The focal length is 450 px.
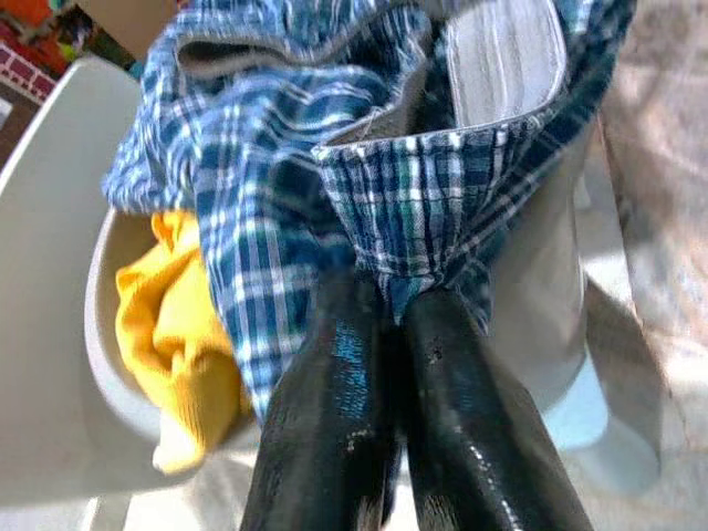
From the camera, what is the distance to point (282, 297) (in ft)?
0.38

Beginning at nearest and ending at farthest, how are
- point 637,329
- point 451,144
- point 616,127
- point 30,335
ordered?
point 451,144 → point 30,335 → point 637,329 → point 616,127

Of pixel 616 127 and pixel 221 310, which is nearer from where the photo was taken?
pixel 221 310

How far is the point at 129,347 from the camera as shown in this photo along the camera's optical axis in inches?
8.70

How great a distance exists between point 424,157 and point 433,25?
0.12m

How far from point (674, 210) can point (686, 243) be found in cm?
5.9

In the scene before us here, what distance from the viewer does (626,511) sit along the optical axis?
0.55 metres

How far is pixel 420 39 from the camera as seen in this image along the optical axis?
17.0cm

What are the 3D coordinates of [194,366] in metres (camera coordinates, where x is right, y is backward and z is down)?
(-0.069, -0.191, 0.043)

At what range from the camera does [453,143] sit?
3.01 inches

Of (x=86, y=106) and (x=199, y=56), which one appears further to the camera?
(x=86, y=106)

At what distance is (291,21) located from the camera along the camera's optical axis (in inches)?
7.81

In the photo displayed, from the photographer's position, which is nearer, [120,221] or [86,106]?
[120,221]

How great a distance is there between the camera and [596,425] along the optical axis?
35.3cm

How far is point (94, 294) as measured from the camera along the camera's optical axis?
0.30 m

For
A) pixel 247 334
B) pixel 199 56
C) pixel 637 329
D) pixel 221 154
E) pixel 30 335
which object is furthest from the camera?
pixel 637 329

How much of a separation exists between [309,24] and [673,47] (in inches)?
35.08

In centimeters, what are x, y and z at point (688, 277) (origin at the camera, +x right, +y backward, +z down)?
(46.2, -62.2, 1.7)

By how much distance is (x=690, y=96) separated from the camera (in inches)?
29.19

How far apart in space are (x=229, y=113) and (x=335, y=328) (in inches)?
4.94

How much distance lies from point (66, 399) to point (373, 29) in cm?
31.6

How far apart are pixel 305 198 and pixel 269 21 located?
0.398 feet

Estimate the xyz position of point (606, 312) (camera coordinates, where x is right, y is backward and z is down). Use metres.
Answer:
(0.366, -0.654, 0.070)
